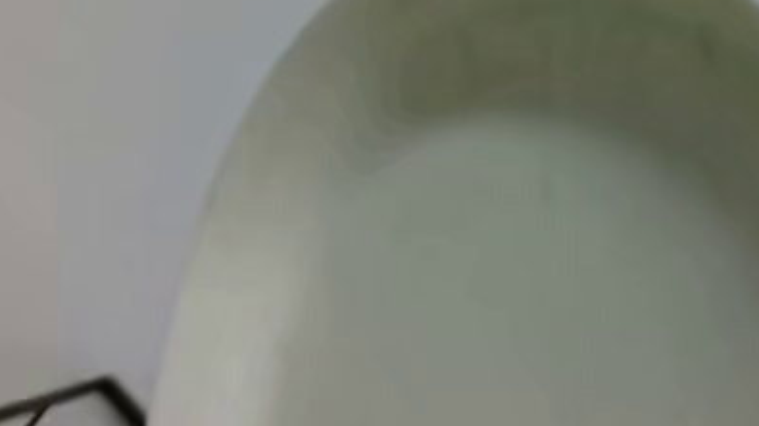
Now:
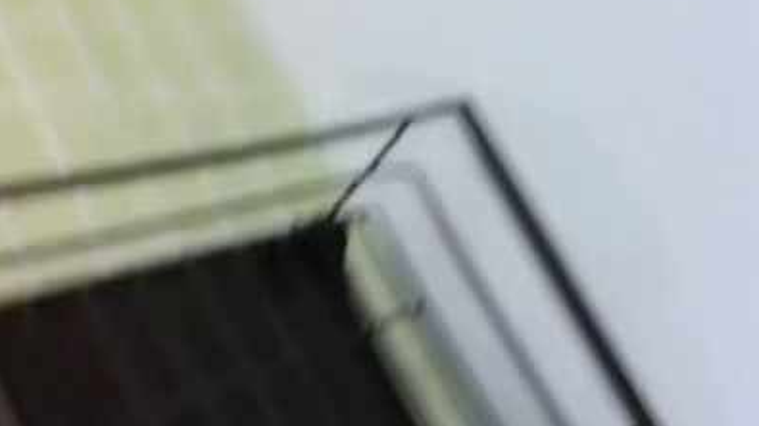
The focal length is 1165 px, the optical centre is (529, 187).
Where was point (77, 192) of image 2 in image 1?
out of view
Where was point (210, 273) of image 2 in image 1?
out of view
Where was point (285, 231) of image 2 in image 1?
out of view
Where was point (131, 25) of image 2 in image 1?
out of view
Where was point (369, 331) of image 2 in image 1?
out of view
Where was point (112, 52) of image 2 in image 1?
out of view
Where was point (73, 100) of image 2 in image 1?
out of view
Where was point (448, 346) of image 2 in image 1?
out of view
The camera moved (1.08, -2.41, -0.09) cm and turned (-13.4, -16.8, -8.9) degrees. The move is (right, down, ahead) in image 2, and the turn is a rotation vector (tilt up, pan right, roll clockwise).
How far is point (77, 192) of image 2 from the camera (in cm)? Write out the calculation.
Same point in image 1: out of view, so can't triangulate
Depth: about 57.3 cm
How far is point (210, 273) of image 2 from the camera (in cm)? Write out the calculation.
Same point in image 1: out of view, so can't triangulate
Depth: about 60.2 cm
